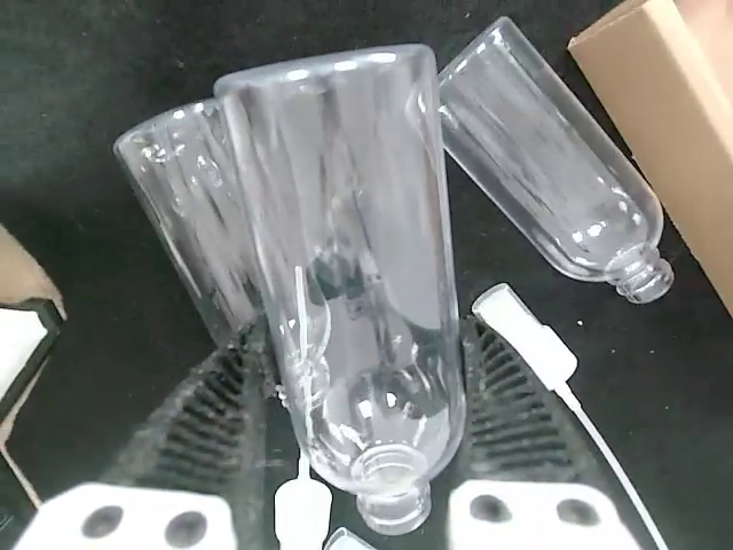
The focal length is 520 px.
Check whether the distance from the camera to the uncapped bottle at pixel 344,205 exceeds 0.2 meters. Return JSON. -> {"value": false}
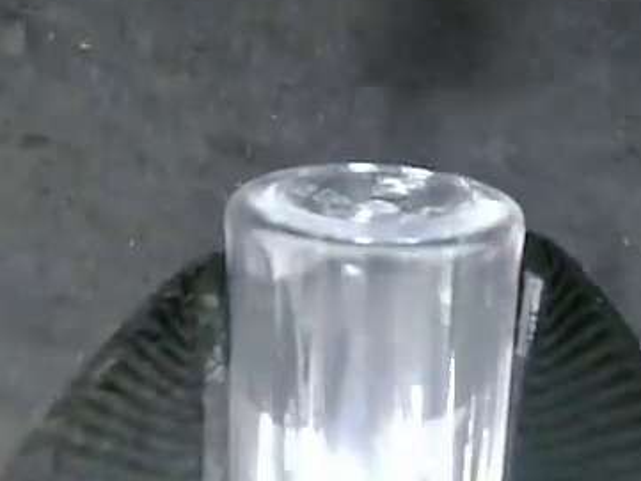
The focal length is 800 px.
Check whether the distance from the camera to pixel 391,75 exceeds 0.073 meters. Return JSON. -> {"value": true}
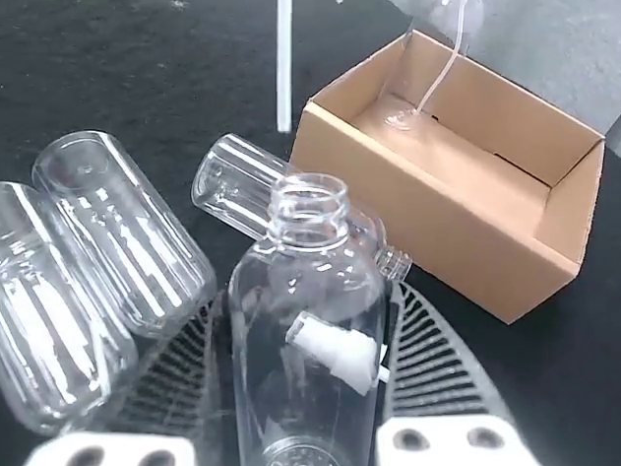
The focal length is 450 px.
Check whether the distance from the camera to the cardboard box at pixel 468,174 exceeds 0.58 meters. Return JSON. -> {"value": false}
